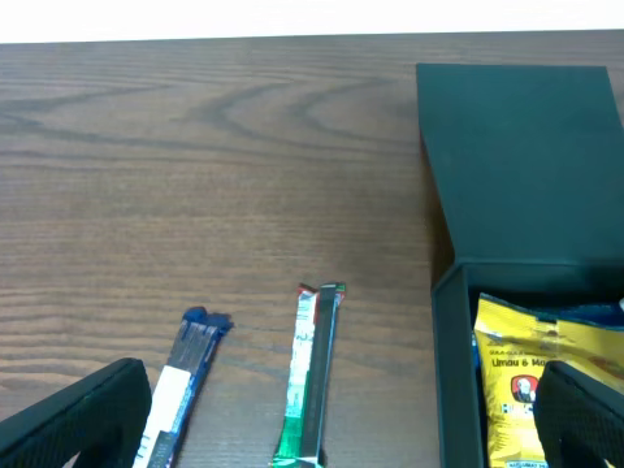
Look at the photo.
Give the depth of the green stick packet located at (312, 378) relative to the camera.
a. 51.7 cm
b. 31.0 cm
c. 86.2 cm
b
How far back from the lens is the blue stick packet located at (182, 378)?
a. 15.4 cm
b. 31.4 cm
b
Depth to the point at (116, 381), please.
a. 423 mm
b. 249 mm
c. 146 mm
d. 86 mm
d
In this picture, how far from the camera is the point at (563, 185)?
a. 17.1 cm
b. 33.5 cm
b
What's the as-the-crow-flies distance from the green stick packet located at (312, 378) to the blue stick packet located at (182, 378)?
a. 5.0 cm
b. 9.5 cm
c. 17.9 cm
b
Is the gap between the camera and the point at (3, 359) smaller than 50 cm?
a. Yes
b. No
a
